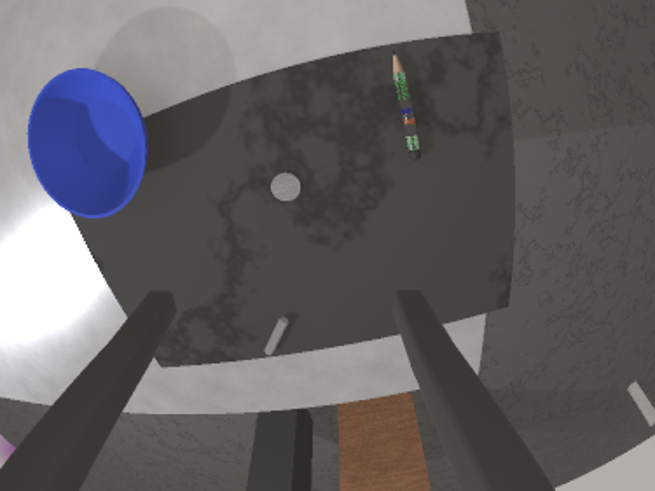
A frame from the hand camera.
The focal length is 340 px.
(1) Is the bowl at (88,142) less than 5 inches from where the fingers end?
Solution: no
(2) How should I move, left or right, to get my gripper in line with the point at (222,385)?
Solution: left
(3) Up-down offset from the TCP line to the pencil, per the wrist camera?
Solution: up by 2 inches
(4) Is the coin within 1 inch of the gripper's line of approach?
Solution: yes
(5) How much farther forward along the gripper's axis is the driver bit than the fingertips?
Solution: roughly 7 inches
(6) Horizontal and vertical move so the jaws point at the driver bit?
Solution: left by 1 inch, down by 6 inches
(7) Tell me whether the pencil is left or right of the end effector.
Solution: right
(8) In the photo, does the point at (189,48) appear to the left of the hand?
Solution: yes
